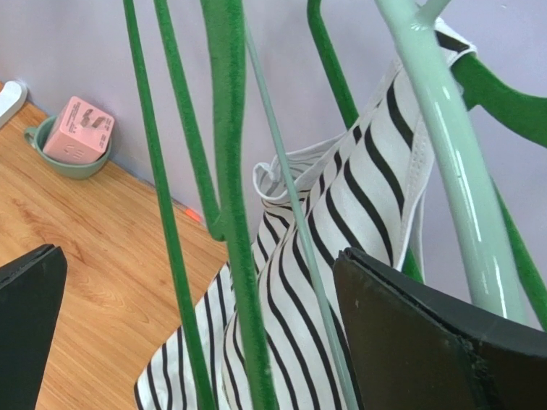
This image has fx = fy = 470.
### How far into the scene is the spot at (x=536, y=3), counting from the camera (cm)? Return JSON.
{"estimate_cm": 30.3}

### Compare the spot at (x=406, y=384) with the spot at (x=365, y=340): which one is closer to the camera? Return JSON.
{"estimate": "spot at (x=406, y=384)"}

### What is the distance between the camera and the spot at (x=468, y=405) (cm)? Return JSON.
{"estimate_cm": 7.8}

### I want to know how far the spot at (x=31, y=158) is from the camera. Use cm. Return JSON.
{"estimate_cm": 59.4}

